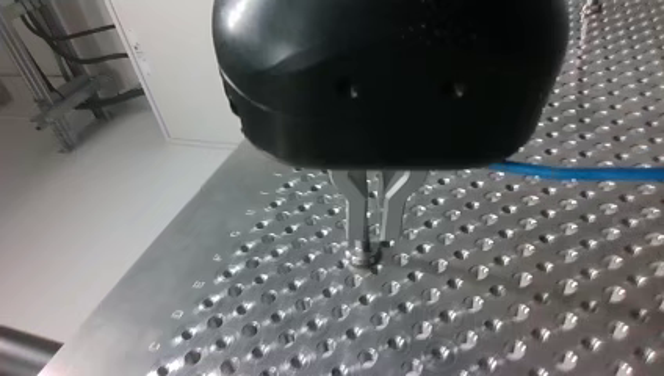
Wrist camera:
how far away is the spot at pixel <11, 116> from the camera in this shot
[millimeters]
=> 2227mm
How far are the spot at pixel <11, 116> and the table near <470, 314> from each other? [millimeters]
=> 2586mm
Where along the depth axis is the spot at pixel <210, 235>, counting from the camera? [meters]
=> 0.295m
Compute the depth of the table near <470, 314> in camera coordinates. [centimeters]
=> 22.5cm
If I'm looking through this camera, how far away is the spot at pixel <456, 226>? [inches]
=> 10.6in
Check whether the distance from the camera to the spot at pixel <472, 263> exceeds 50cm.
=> no
